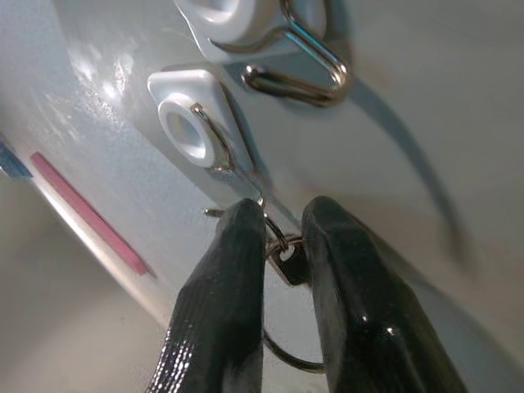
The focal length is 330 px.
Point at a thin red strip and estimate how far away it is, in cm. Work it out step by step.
Position in the image: (91, 214)
Endpoints: (32, 155), (145, 273)
Size in the image = √((145 − 32)² + (273 − 155)²) = 163 px
Physical size ≈ 28.0 cm
Depth = focal length × physical size / size in the image = 330 × 28.0 / 163 = 56.7 cm
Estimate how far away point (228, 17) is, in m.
0.069
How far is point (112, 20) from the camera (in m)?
0.129
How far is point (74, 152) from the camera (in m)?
0.366
